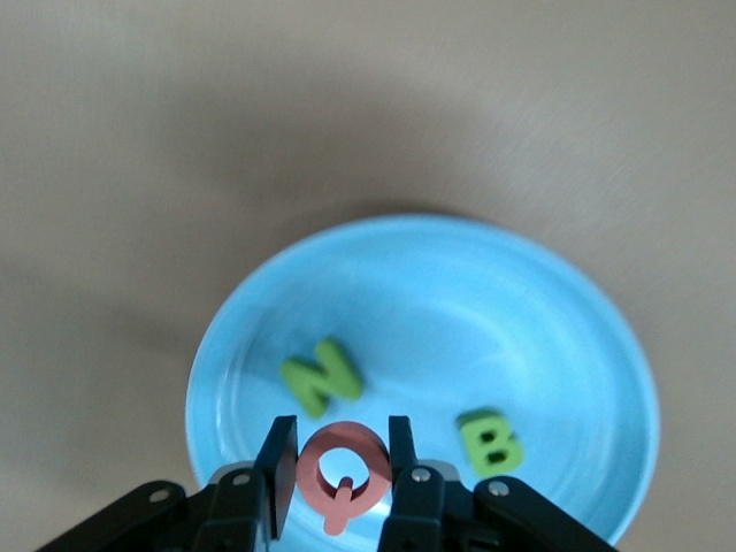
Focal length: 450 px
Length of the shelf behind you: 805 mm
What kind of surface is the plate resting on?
The plate is resting on a plain, greyish-beige surface.

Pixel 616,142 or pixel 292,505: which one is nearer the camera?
Pixel 616,142.

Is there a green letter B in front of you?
Yes, a green letter B is lying on the blue plate.

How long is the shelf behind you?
805 mm

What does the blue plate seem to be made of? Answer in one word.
Plastic

